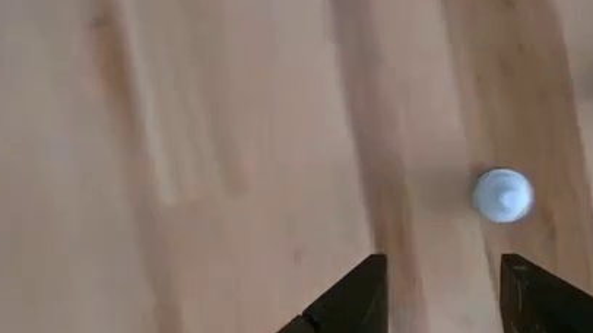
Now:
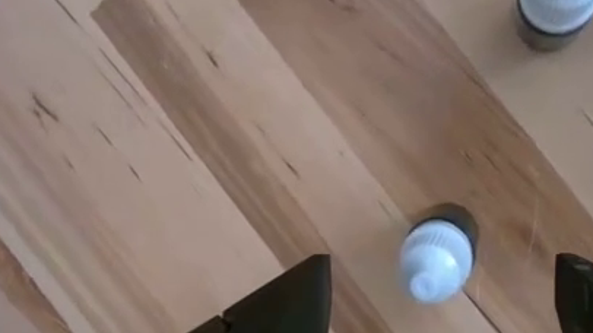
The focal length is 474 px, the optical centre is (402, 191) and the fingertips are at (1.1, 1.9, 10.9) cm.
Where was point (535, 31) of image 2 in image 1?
out of view
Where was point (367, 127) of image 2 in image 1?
[476, 90]
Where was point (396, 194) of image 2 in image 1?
[472, 147]
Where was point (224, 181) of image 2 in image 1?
[344, 76]
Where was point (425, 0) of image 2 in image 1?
[564, 26]
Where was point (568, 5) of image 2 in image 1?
out of view
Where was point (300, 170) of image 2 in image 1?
[410, 93]
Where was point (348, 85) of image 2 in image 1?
[479, 54]
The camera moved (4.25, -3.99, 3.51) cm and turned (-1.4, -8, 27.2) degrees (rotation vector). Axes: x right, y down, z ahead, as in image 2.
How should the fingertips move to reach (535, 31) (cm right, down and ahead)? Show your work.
Match in image 1: out of view, so can't triangulate
Depth by eye ≈ 11.5 cm
Right of the camera = (x - centre x) · depth / focal length = (535 - 402) · 11.5 / 474 = 3.2 cm
Down from the camera = (y - centre y) · depth / focal length = (31 - 191) · 11.5 / 474 = -3.9 cm
From the fingertips = (right, down, depth) - fingertips = (3.2, -3.9, 11.5) - (1.1, 1.9, 10.9) = (2.1, -5.8, 0.6) cm
Is that point where the fingertips would close? no
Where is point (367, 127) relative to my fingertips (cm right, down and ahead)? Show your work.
Match in image 1: (476, 90)
Lens distortion: small
Without the rotation = (476, 90) rotated by (1.4, 8, -27.2) degrees = (484, 36)
Disparity in x = 484 - 367 = 117 px
Pixels from centre = 484 - 402 = 82 px
Depth = (focal length · move right - pixels from centre · move ahead) / disparity = (474 · 4.25 - 82 · 3.51) / 117 = (2014.5 - 287.82) / 117 = 1726.68 / 117 = 14.8 cm
Right of the camera = (x - centre x) · depth / focal length = (367 - 402) · 14.8 / 474 = -1.1 cm
Down from the camera = (y - centre y) · depth / focal length = (127 - 191) · 14.8 / 474 = -2.0 cm
From the fingertips = (right, down, depth) - fingertips = (-1.1, -2.0, 14.8) - (1.1, 1.9, 10.9) = (-2.2, -3.9, 3.9) cm
Is that point where the fingertips would close? no
